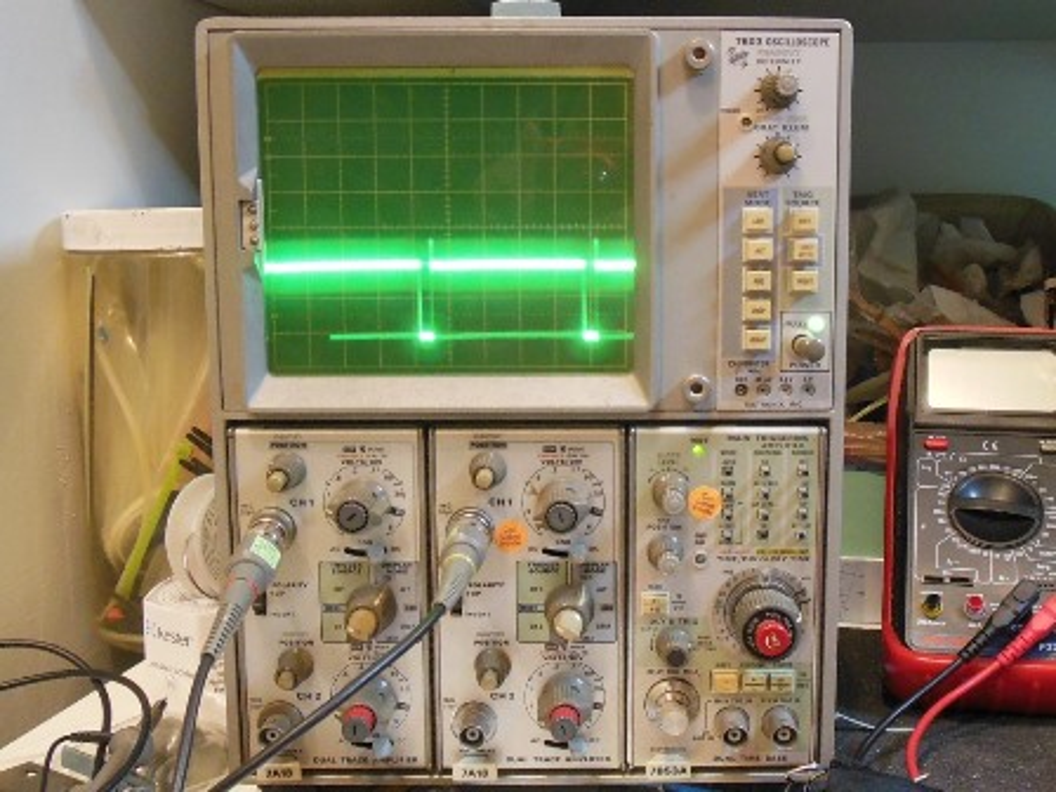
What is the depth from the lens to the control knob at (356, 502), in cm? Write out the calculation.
Edges: (329, 505), (391, 505)
Real size across the view ≈ 2.2 cm
Size in the image = 391 - 329 = 62 px
Focal length ≈ 760 px
Distance from the camera = focal length * real size / size in the image = 760 * 2.2 / 62 = 27.0 cm
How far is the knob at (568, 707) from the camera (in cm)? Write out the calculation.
Edges: (567, 670), (567, 744)
Real size across the view ≈ 2.6 cm
Size in the image = 744 - 670 = 74 px
Distance from the camera = focal length * real size / size in the image = 760 * 2.6 / 74 = 26.7 cm
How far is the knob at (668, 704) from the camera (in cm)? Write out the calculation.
Edges: (672, 677), (672, 737)
Real size across the view ≈ 2.1 cm
Size in the image = 737 - 677 = 60 px
Distance from the camera = focal length * real size / size in the image = 760 * 2.1 / 60 = 26.6 cm
